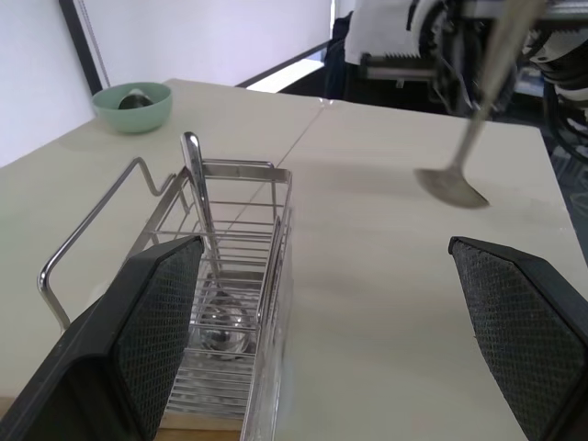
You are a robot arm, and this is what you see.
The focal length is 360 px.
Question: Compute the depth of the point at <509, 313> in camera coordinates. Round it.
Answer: 0.08 meters

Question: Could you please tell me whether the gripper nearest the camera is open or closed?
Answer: The gripper is open, with its two dark fingers spread well apart.

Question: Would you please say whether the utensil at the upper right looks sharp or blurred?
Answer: Blurred, especially its handle.

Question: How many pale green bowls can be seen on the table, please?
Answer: One pale green bowl.

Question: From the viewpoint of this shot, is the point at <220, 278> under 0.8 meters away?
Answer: Yes

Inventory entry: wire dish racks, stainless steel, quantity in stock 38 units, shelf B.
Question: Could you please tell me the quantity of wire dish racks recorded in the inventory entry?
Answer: The inventory entry records 38 units in stock.

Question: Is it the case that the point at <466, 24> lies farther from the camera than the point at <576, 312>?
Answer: Yes

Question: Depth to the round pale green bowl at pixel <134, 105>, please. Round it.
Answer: 0.65 meters

